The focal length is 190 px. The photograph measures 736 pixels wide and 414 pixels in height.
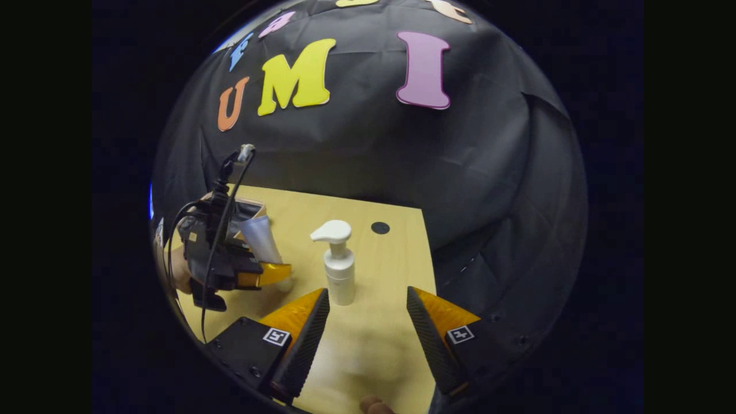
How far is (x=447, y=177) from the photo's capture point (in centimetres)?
55.3

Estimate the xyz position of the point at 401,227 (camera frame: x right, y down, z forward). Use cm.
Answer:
(9.6, 5.6, 52.9)

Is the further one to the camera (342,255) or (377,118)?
(377,118)

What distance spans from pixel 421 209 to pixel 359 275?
1.248 feet

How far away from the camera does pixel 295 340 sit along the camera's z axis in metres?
0.07

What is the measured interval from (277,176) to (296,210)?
0.729 feet

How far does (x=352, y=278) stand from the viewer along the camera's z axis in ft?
0.87

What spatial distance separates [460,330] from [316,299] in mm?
106

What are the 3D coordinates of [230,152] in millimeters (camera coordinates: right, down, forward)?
(-699, -331, 664)

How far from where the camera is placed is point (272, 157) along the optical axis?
61.4 cm

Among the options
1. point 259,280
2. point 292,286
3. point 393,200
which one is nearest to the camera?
point 259,280

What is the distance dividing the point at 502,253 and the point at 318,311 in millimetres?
789

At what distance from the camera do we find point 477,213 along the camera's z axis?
0.61m

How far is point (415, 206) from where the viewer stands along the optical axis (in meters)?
0.64

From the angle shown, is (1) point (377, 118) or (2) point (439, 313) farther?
(1) point (377, 118)

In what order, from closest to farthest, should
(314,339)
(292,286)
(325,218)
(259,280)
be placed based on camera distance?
1. (314,339)
2. (259,280)
3. (292,286)
4. (325,218)

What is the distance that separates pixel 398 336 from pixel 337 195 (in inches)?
21.87

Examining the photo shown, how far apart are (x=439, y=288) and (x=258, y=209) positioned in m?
1.03

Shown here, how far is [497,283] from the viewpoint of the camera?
22.90 inches

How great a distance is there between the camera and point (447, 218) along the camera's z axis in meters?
0.64

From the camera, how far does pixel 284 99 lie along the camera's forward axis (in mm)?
473

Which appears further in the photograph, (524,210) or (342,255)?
(524,210)

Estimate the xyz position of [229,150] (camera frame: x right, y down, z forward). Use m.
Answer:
(-0.707, -0.345, 0.659)
